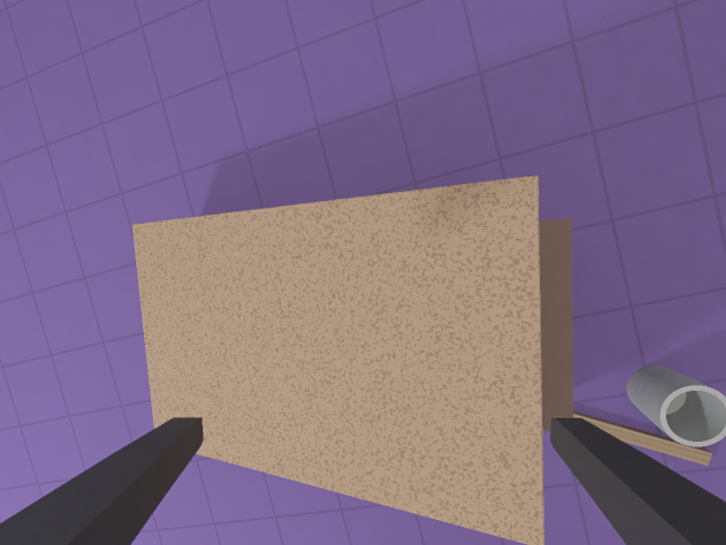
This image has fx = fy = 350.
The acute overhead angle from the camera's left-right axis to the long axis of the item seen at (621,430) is 13°.
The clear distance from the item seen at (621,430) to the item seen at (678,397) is 1.3 cm.
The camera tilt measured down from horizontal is 79°.
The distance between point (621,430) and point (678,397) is 3.8 cm.
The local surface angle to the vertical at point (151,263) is 76°.
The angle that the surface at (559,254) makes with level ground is 0°.
